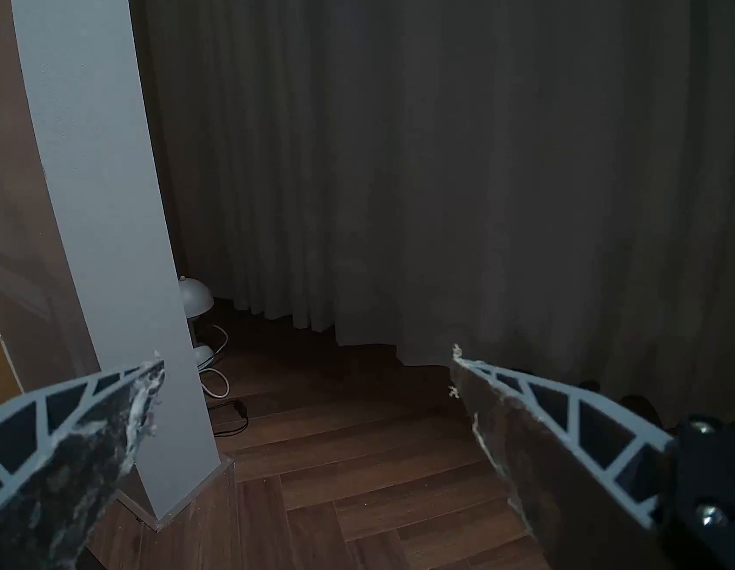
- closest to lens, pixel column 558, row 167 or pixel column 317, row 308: Pixel column 558, row 167
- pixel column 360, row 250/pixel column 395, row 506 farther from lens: Pixel column 360, row 250
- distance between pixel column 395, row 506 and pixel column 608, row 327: 723 millimetres
